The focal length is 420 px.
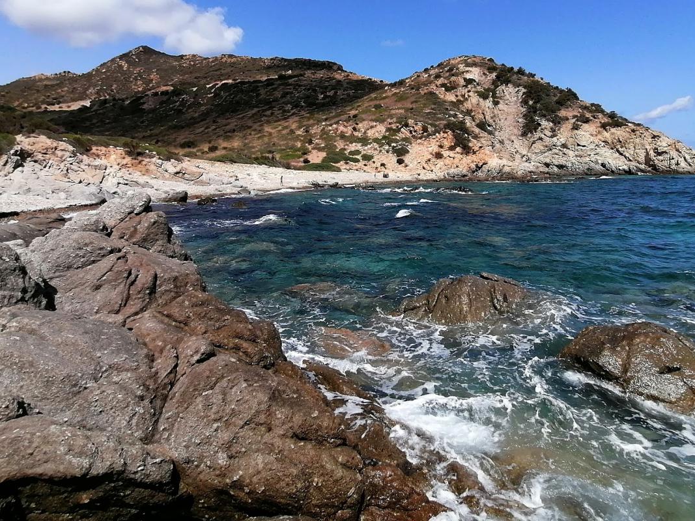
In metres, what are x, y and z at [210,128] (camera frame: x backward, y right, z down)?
(-79.68, -25.45, -24.57)

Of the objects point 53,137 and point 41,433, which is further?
point 53,137

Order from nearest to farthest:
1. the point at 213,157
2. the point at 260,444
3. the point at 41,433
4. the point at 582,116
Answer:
1. the point at 41,433
2. the point at 260,444
3. the point at 213,157
4. the point at 582,116

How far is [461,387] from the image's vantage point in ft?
28.8

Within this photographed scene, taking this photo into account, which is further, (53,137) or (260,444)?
(53,137)

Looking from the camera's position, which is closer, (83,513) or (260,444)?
(83,513)

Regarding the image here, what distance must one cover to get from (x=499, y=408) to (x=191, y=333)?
591cm

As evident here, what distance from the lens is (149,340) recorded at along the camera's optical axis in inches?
257

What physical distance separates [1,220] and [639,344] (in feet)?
97.1

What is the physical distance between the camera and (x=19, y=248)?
1026 cm

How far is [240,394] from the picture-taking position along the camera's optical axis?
553 cm

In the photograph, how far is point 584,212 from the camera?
30.5 m

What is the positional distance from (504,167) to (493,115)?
23436 millimetres

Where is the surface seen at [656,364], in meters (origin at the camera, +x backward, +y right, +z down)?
(-8.24, 6.32, 2.12)

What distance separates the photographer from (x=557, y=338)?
10.7 m

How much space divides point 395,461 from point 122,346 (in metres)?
4.16

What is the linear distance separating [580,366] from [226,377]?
7772 millimetres

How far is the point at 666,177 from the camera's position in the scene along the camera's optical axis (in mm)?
58070

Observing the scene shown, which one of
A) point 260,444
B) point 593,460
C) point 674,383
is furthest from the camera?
point 674,383

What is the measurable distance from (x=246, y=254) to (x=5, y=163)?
23.6 m

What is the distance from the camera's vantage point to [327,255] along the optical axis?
64.9ft

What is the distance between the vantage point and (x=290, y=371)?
7.21 m

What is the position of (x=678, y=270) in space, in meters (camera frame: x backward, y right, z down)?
(-15.57, 12.82, 0.39)
